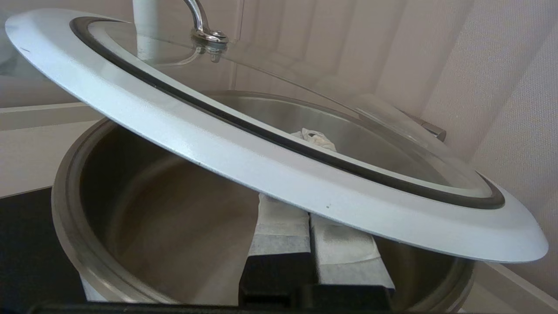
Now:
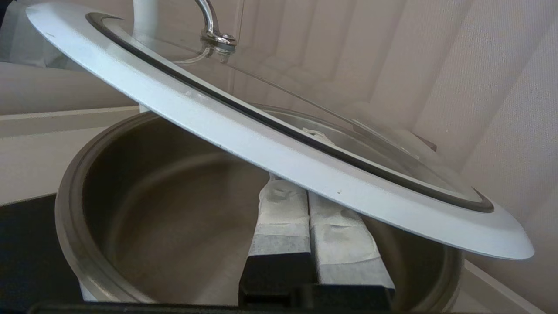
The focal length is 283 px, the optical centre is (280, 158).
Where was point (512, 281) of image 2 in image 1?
[526, 274]
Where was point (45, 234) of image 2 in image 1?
[43, 226]
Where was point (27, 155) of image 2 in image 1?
[27, 149]
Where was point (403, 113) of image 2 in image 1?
[409, 103]
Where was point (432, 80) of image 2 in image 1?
[439, 68]
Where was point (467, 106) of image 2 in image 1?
[476, 93]
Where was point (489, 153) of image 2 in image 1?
[499, 141]
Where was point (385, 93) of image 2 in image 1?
[390, 84]
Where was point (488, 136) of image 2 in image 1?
[499, 124]
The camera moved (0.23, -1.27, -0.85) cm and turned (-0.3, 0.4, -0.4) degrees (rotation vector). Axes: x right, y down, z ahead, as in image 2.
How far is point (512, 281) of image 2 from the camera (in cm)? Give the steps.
Match in image 1: (526, 274)
Lens distortion: small
Without the rotation = (526, 274) rotated by (0.3, -0.4, 0.4) degrees = (521, 273)
Disparity in x = 521 - 512 = 9 px, too small to triangulate
Depth by eye ≈ 32.1 cm
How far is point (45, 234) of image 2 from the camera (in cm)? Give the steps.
Match in image 1: (43, 226)
Lens distortion: small
Without the rotation = (43, 226) rotated by (0.3, -0.4, 0.4) degrees = (39, 223)
Disparity in y = 223 - 234 = -11 px
Pixels from centre = 223 - 158 = 65 px
Depth = (focal length · move down - pixels from centre · move ahead) / disparity = (283 · (-1.27) - 65 · (-0.85)) / (-11) = (-359.41 - (-55.25)) / (-11) = -304.16 / (-11) = 27.7 cm
